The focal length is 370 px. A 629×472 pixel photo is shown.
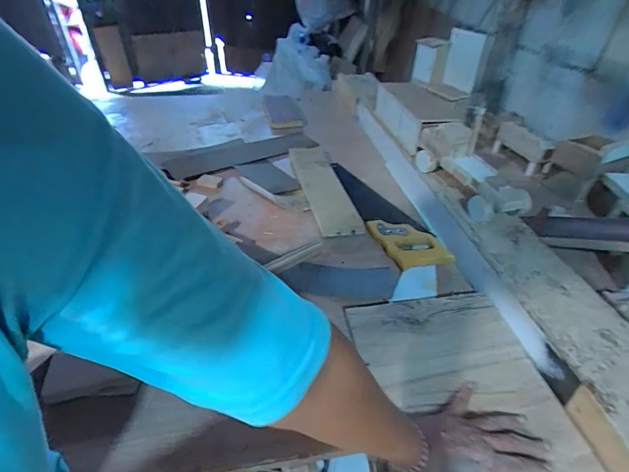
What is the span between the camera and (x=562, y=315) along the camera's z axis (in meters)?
0.489

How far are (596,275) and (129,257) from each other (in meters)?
0.761

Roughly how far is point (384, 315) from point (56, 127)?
0.474 meters

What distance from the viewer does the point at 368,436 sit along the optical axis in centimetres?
29.0

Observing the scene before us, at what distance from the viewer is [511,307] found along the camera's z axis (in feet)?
1.720

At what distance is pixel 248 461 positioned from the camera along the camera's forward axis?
397 millimetres

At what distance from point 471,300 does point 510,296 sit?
0.057 meters

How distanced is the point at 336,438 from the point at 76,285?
202mm

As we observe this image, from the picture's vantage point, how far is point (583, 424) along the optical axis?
1.360ft

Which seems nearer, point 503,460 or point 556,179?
point 503,460

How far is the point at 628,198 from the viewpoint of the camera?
729 millimetres

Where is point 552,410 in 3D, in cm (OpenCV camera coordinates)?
(28.7, 20.9, 44.3)

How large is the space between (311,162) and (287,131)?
0.224 metres

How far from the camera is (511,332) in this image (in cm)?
51.8

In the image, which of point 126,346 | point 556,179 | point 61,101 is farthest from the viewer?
point 556,179

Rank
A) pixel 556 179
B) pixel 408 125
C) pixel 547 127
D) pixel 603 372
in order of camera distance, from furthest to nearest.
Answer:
pixel 547 127 > pixel 408 125 > pixel 556 179 > pixel 603 372

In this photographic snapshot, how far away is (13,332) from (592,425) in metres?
0.525

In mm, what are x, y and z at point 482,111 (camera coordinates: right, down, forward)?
(505, -375, 1108)

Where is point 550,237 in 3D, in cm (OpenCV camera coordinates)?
(42.5, 0.3, 66.2)

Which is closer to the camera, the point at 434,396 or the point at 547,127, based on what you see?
the point at 434,396

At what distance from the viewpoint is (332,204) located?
76.8 centimetres

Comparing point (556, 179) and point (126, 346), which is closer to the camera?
point (126, 346)

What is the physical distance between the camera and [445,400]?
446 millimetres
